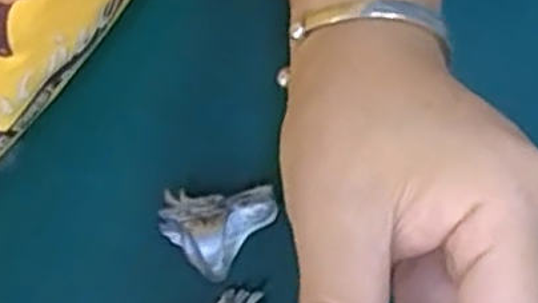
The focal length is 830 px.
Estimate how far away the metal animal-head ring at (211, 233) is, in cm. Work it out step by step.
Edge pixels: (157, 213), (278, 213)
Physical span ~ 4.2 cm
Span in the image = 278 - 157 = 121 px
Depth = focal length * physical span / span in the image = 830 * 4.2 / 121 = 28.8 cm
